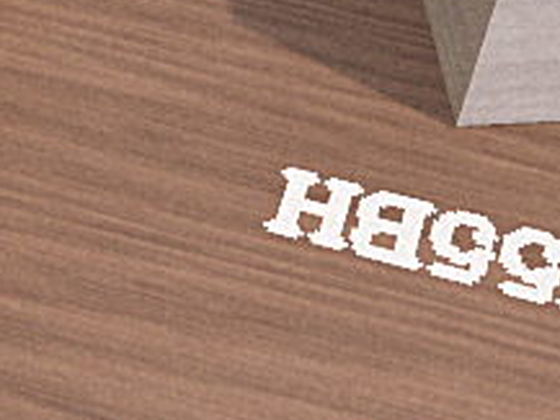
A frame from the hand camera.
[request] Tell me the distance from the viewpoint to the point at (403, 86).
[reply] I'd estimate 206 millimetres.
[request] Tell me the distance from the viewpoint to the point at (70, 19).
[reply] I'd estimate 208 millimetres.
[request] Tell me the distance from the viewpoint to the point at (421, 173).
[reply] I'd estimate 197 millimetres.
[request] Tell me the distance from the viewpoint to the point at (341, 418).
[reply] I'd estimate 173 millimetres.
